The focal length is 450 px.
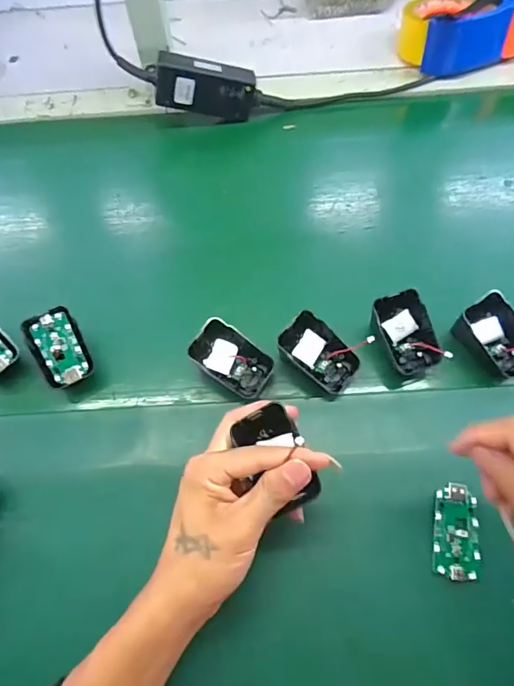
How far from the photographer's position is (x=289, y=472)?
0.271 meters

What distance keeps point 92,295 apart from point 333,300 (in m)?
0.414

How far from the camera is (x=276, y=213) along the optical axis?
0.753 m

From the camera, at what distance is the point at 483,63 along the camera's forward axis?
57.5 centimetres

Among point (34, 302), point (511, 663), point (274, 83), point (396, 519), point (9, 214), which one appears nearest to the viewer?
point (511, 663)

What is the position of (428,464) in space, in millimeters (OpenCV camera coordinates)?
(152, 107, 394)

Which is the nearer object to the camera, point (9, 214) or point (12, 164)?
point (9, 214)

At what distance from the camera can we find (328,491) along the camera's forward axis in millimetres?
419

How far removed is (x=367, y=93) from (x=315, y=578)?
565 millimetres

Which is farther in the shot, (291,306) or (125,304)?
(291,306)

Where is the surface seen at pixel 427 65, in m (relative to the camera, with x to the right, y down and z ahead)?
(0.221, -0.359, 0.580)

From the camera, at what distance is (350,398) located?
37.4 centimetres

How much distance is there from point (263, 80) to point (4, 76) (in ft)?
1.236

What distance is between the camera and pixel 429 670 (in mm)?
350

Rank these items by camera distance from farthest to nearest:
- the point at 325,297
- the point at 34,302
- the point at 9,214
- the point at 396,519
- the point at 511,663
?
the point at 325,297, the point at 34,302, the point at 9,214, the point at 396,519, the point at 511,663

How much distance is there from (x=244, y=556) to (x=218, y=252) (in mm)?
568

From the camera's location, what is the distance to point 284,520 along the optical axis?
41.2 cm

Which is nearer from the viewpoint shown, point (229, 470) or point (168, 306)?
point (229, 470)

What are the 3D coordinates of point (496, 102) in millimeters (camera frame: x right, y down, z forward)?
(339, -339, 630)

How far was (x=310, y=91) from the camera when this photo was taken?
610 mm

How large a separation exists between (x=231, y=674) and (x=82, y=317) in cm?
53.6

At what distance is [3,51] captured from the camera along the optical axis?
68.0cm

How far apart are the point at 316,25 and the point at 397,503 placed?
2.210ft
